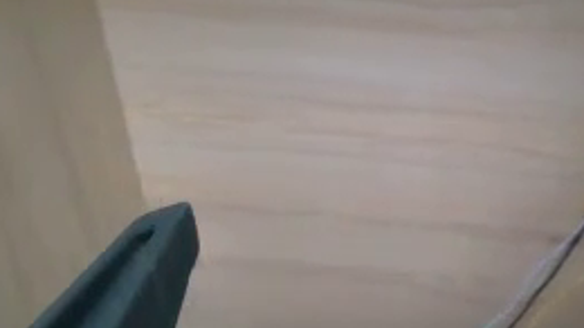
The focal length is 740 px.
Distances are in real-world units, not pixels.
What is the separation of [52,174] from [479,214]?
0.54 metres

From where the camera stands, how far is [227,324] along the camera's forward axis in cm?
123.9

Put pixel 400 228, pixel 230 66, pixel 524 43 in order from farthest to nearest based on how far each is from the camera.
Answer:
pixel 400 228, pixel 230 66, pixel 524 43

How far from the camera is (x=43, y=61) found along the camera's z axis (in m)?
0.78

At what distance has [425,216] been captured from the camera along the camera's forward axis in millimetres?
1019

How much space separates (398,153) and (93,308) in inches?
34.22

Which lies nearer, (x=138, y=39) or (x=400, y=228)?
(x=138, y=39)

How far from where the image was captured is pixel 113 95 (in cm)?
94.6

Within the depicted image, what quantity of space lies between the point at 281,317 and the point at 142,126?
0.40 metres

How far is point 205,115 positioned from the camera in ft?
3.18

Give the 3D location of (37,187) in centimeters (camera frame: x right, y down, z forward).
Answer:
(-24.5, 2.7, 77.6)

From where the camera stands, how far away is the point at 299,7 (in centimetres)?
85.4

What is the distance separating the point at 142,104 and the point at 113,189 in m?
0.11

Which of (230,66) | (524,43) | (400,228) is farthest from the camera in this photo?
(400,228)

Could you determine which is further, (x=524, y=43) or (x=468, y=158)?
(x=468, y=158)

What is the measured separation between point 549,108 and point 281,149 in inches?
13.56

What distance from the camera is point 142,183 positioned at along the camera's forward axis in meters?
1.06

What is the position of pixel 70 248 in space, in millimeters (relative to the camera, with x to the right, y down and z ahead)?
(-237, 96, 851)

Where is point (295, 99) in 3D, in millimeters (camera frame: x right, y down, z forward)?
(6, -75, 932)

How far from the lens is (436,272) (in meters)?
1.08

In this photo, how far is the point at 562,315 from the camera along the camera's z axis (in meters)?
1.09

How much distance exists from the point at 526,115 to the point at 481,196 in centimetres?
14.2
